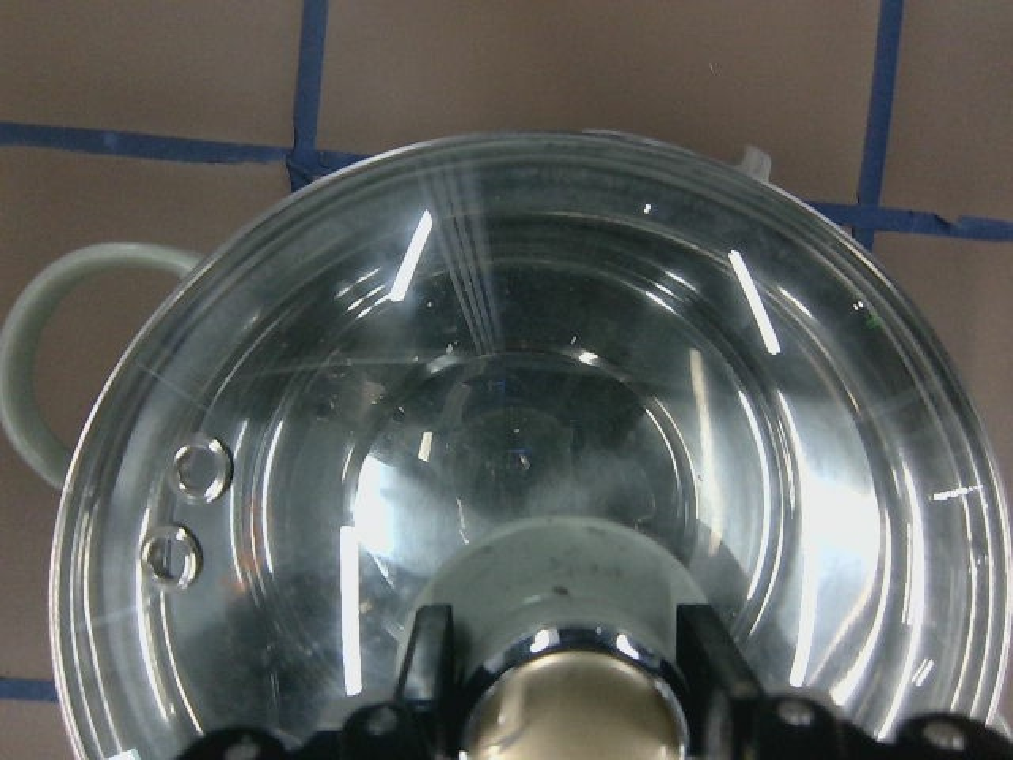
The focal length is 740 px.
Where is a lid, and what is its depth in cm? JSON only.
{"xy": [477, 333], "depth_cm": 22.0}
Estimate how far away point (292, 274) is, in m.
0.20
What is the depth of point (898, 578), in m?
0.20
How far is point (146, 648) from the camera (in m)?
0.19
